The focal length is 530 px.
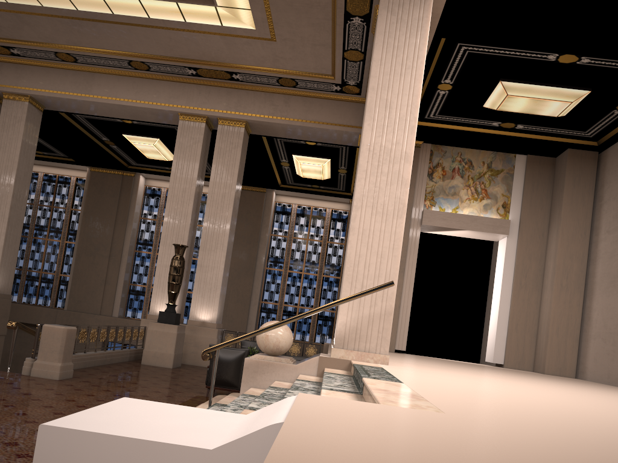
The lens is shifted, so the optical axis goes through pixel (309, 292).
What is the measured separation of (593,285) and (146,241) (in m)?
15.9

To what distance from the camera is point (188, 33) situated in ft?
38.1

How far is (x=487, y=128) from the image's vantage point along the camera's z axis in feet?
40.9

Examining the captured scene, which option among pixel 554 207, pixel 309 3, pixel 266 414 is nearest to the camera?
pixel 266 414

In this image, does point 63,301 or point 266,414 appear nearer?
point 266,414

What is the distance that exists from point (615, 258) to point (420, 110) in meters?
5.30

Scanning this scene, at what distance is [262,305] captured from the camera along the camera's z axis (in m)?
20.8

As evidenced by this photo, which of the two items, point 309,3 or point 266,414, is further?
point 309,3

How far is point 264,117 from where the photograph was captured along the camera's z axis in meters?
13.5

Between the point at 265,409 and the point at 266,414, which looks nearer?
the point at 266,414

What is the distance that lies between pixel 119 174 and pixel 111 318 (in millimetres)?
5625

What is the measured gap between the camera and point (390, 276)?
6855mm

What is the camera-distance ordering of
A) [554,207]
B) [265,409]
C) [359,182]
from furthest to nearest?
[554,207]
[359,182]
[265,409]

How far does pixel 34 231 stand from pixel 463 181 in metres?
16.9

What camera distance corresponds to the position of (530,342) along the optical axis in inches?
513

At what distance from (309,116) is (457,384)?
10.2 m

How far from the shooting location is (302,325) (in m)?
20.7

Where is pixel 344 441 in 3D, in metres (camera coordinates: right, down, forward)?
(0.11, 0.48, 1.70)

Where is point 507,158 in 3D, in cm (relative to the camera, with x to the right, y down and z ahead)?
(503, -340, 1344)

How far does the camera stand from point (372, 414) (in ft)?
7.75

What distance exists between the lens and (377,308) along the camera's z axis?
6835 millimetres

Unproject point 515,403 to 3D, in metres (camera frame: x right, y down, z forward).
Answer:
(1.50, 0.81, 3.85)

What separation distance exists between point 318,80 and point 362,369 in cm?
952
